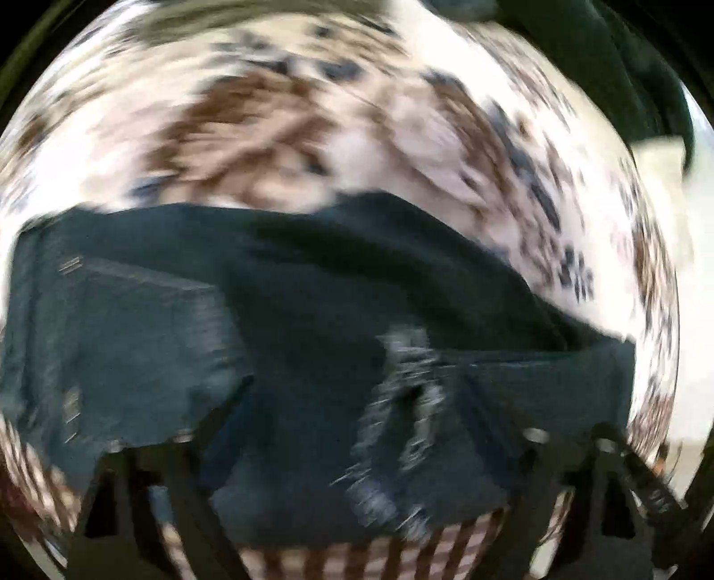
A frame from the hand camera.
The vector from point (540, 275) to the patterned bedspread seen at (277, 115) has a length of 7.8 in.
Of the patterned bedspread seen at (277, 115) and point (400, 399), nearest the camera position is point (400, 399).
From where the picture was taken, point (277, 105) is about 5.0 in away.
